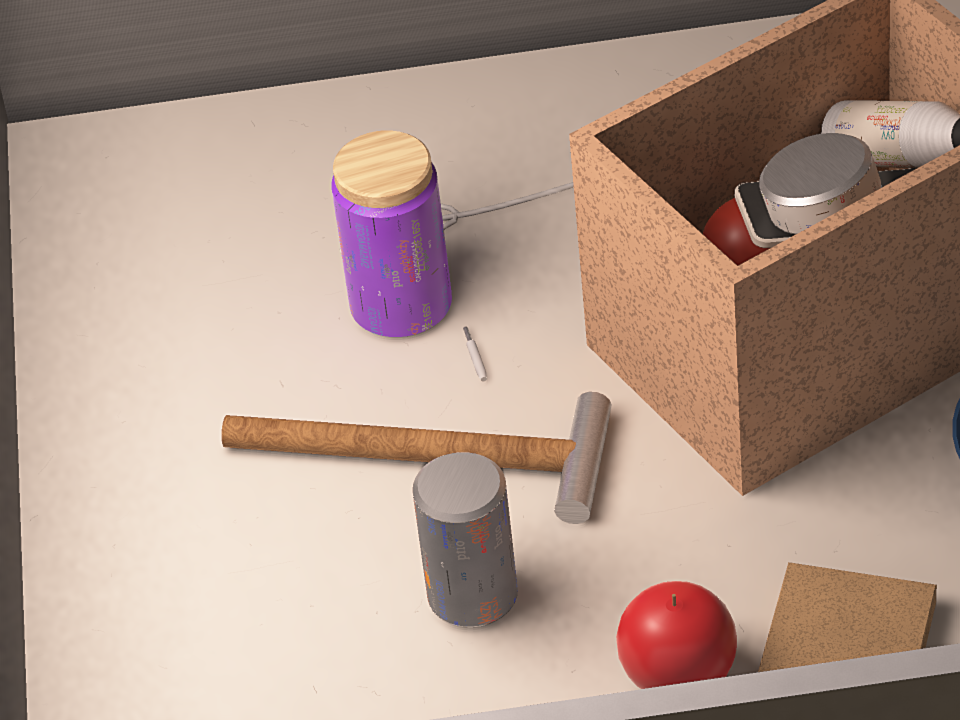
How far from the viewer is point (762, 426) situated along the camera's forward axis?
2551 mm

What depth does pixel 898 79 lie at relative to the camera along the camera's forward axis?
8.865 feet

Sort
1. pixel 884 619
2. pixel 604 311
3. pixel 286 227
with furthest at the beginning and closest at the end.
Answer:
pixel 286 227
pixel 604 311
pixel 884 619

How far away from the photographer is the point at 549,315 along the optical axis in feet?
8.977

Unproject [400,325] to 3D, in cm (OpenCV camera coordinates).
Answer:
(-6.2, -2.7, 271.5)

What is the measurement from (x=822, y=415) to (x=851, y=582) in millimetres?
150

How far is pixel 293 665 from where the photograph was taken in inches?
98.78

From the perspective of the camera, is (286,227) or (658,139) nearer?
(658,139)

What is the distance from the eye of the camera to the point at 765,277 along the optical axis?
2448 mm

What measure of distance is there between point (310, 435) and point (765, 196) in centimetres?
38.8

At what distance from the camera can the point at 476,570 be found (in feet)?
8.111

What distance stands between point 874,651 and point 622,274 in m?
0.346

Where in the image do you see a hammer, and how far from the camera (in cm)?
(435,443), 261.8 cm

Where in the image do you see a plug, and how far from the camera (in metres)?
(475, 355), 2.702 metres

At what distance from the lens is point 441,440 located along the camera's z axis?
8.588 feet

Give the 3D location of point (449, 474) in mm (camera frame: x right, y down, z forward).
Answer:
(-21, 81, 2461)

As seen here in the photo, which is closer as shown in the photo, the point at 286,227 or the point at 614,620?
the point at 614,620

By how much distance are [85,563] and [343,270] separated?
0.349 metres

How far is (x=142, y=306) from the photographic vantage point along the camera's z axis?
2.780 meters
